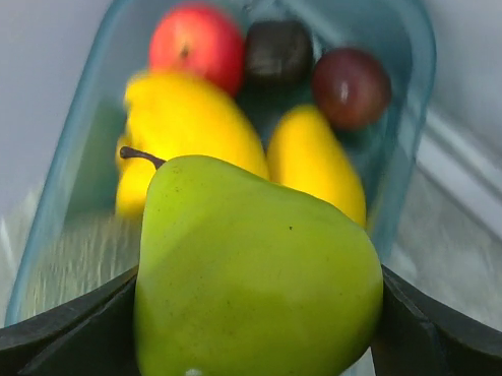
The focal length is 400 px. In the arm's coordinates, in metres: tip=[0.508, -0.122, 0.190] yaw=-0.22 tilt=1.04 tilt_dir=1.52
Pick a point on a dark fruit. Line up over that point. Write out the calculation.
Dark fruit: pixel (277, 51)
Going straight down, the gripper lands at: (263, 270)
Gap right in the picture ≈ -0.031 m (as if seen from straight overhead; perspective puts the point's pixel right of the landing spot)
Gap up in the picture ≈ 0.164 m
Picture right, in the arm's axes = (cos(yaw), sin(yaw)) = (cos(-0.22), sin(-0.22)) = (0.976, -0.218)
Picture up, in the arm's axes = (-sin(yaw), cos(yaw)) = (0.218, 0.976)
Move = gap right * picture right + gap up * picture up = -0.031 * (0.976, -0.218) + 0.164 * (0.218, 0.976) = (0.005, 0.167) m
New position = tip + move = (0.508, -0.122) + (0.005, 0.167) = (0.513, 0.045) m
Length of the move = sqrt(0.005^2 + 0.167^2) = 0.167 m
Lined up already (within 0.02 m)? 0.167 >= 0.02, so no
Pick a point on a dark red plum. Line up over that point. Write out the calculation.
Dark red plum: pixel (351, 85)
Going straight down, the gripper lands at: (263, 270)
Gap right in the picture ≈ 0.022 m
Gap up in the picture ≈ 0.130 m
Picture right, in the arm's axes = (cos(yaw), sin(yaw)) = (cos(-0.22), sin(-0.22)) = (0.976, -0.218)
Picture up, in the arm's axes = (-sin(yaw), cos(yaw)) = (0.218, 0.976)
Move = gap right * picture right + gap up * picture up = 0.022 * (0.976, -0.218) + 0.130 * (0.218, 0.976) = (0.050, 0.122) m
New position = tip + move = (0.508, -0.122) + (0.050, 0.122) = (0.558, 0.000) m
Length of the move = sqrt(0.050^2 + 0.122^2) = 0.132 m
Lined up already (within 0.02 m)? 0.132 >= 0.02, so no
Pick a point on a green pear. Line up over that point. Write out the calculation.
Green pear: pixel (249, 284)
Going straight down, the gripper lands at: (263, 270)
Gap right in the picture ≈ 0.014 m (as if seen from straight overhead; perspective puts the point's pixel left of the landing spot)
Gap up in the picture ≈ -0.004 m
Picture right, in the arm's axes = (cos(yaw), sin(yaw)) = (cos(-0.22), sin(-0.22)) = (0.976, -0.218)
Picture up, in the arm's axes = (-sin(yaw), cos(yaw)) = (0.218, 0.976)
Move = gap right * picture right + gap up * picture up = 0.014 * (0.976, -0.218) + (-0.004) * (0.218, 0.976) = (0.013, -0.007) m
New position = tip + move = (0.508, -0.122) + (0.013, -0.007) = (0.521, -0.129) m
Length of the move = sqrt(0.013^2 + (-0.007)^2) = 0.015 m
Lined up already (within 0.02 m)? 0.015 < 0.02, so yes
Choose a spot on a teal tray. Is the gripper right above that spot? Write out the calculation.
Teal tray: pixel (421, 69)
Going straight down, the gripper lands at: (263, 270)
Gap right in the picture ≈ 0.067 m
Gap up in the picture ≈ 0.121 m
Picture right, in the arm's axes = (cos(yaw), sin(yaw)) = (cos(-0.22), sin(-0.22)) = (0.976, -0.218)
Picture up, in the arm's axes = (-sin(yaw), cos(yaw)) = (0.218, 0.976)
Move = gap right * picture right + gap up * picture up = 0.067 * (0.976, -0.218) + 0.121 * (0.218, 0.976) = (0.092, 0.103) m
New position = tip + move = (0.508, -0.122) + (0.092, 0.103) = (0.600, -0.019) m
Length of the move = sqrt(0.092^2 + 0.103^2) = 0.138 m
Lined up (within 0.02 m)? 0.138 >= 0.02, so no
